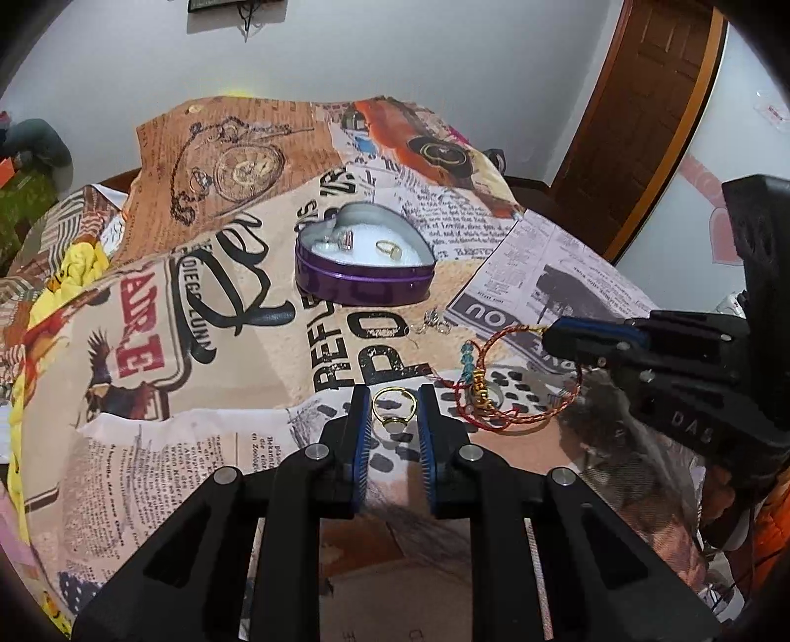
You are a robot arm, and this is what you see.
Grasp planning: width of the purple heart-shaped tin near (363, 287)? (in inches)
3.9 in.

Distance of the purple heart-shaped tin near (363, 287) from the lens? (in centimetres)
20.3 cm.

